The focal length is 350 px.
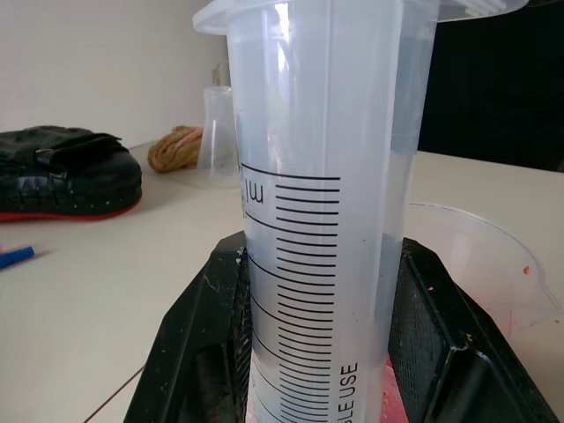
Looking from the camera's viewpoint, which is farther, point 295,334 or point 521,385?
point 295,334

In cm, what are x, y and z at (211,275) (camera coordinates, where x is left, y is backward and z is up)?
(1.4, -7.1, -1.3)

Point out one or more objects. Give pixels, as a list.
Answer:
- clear graduated barrel [326, 219]

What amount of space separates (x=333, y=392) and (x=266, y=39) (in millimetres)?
77

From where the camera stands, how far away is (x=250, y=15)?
6.1 cm

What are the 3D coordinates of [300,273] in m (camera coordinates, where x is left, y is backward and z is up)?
(-0.004, -0.070, -0.012)

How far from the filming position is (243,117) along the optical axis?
0.223 feet

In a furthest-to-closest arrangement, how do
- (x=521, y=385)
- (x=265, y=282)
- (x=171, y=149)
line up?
1. (x=171, y=149)
2. (x=265, y=282)
3. (x=521, y=385)

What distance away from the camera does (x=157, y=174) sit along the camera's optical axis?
0.525 metres

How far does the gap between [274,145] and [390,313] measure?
0.046 meters

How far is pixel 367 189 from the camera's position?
0.063 m

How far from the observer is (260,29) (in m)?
0.061

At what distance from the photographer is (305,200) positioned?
64 millimetres

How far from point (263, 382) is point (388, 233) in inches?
2.02

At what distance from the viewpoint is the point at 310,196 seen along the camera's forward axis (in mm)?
63

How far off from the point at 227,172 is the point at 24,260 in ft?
0.833

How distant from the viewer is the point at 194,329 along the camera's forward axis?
0.200 ft

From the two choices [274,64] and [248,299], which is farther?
[248,299]
